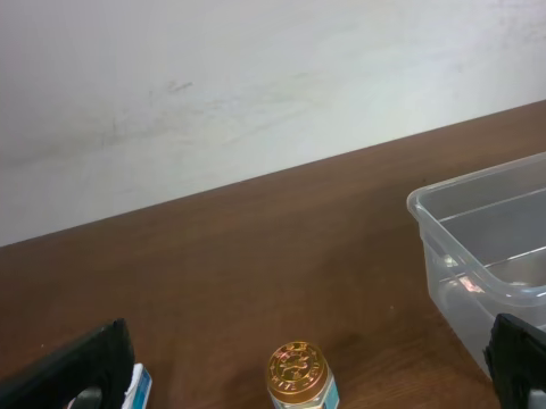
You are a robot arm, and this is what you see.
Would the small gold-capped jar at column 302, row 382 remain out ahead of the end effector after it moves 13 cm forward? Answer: no
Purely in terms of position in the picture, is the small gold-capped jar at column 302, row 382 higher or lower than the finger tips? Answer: lower
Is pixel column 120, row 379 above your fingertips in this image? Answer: no
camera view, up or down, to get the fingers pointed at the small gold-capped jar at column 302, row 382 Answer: down
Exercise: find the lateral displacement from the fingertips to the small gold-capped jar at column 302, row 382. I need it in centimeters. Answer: 0.7 cm to the left
